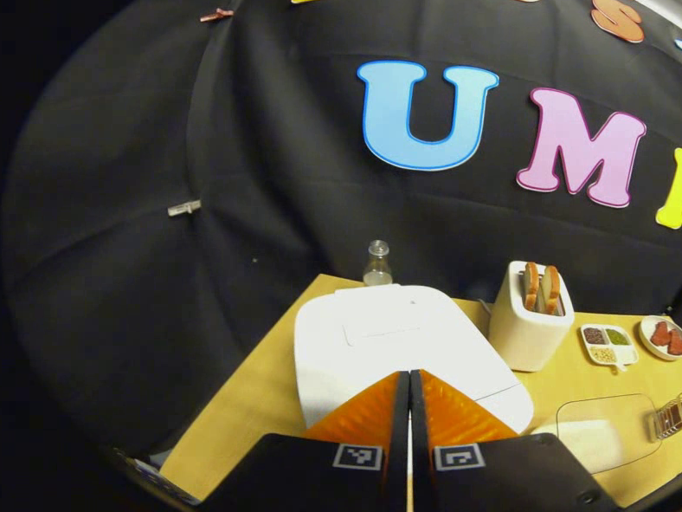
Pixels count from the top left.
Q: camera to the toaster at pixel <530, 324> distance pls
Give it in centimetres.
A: 35.8 centimetres
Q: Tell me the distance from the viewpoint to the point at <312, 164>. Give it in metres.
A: 0.660 metres
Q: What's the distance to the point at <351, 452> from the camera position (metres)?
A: 0.069 metres
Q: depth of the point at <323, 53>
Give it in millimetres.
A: 532 millimetres
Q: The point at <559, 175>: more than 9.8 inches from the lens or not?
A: Yes
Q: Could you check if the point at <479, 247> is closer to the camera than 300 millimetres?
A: No
